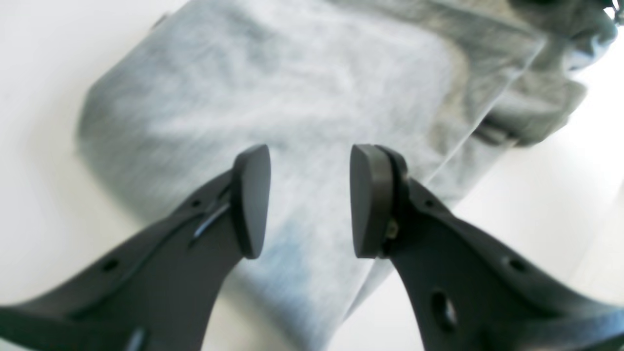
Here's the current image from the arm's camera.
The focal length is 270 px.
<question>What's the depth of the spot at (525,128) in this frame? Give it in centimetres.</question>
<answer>The camera is 20.3 cm from the spot at (525,128).</answer>
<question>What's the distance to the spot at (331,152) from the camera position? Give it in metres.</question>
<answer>Its depth is about 0.187 m.</answer>
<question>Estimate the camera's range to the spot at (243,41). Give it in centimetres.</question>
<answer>Roughly 19.1 cm.</answer>
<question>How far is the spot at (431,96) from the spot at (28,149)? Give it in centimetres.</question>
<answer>I'd say 27.8 cm.</answer>
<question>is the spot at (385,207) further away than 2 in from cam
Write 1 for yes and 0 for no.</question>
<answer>1</answer>
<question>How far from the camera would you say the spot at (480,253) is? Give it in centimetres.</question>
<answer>Roughly 5.8 cm.</answer>
